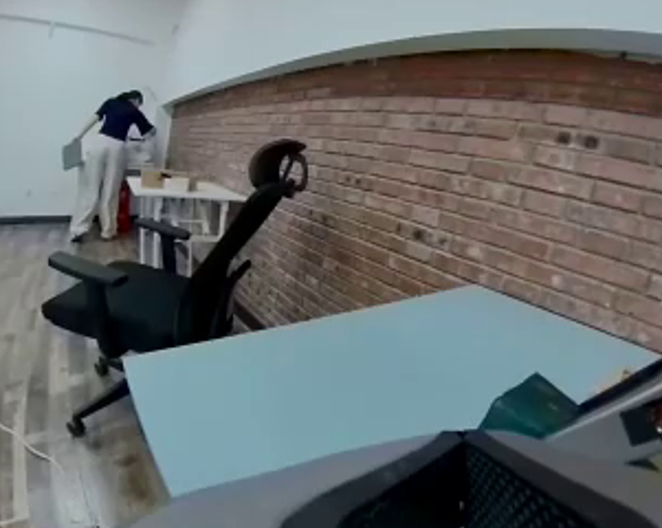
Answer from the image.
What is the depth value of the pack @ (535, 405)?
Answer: Close to 176 millimetres.
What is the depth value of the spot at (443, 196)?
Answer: Close to 958 millimetres.
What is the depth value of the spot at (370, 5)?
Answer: Close to 1012 millimetres.
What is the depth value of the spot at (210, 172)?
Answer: Close to 2666 millimetres.
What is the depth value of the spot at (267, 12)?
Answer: Close to 1666 millimetres.
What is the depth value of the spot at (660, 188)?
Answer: Close to 467 millimetres.
